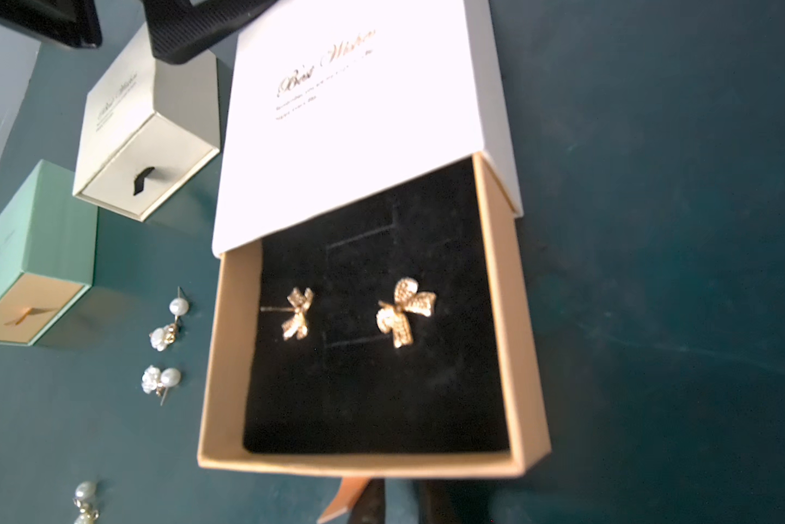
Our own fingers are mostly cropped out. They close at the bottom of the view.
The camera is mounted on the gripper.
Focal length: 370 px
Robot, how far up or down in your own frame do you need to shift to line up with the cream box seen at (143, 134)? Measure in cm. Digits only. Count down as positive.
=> -6.9
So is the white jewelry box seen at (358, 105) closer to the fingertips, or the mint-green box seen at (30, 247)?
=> white jewelry box
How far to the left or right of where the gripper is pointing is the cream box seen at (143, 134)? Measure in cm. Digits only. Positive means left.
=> 12.9
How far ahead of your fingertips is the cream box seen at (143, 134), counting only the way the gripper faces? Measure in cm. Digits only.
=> 14.1
